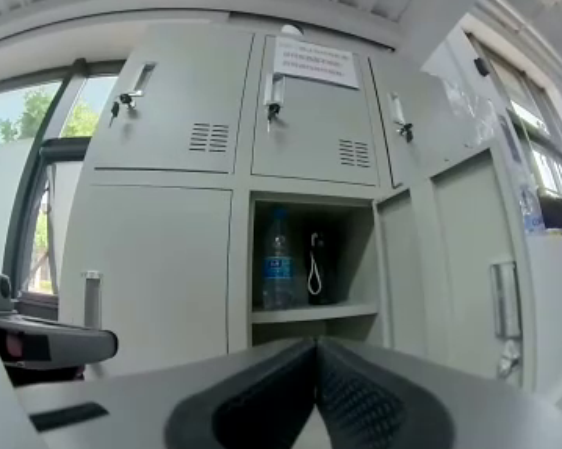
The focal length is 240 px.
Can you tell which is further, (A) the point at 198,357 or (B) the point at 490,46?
(B) the point at 490,46

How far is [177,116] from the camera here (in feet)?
1.406

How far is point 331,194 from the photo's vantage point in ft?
1.421

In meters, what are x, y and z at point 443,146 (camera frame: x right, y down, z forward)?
(0.425, -0.210, 0.517)

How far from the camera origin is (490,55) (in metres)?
2.497

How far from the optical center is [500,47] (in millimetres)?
2414

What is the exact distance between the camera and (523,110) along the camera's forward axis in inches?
84.53

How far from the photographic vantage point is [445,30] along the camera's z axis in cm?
101.9

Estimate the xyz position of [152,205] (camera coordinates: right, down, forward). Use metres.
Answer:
(-0.216, -0.031, 0.380)

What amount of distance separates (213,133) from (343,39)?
141.3cm

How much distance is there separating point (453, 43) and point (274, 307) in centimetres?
282.6

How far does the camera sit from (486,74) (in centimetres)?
152.1

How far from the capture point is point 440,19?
3.162 feet

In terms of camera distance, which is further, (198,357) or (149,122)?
(149,122)

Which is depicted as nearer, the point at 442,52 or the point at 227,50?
the point at 227,50

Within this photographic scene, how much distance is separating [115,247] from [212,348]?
0.222m

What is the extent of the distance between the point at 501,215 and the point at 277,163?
1.198ft
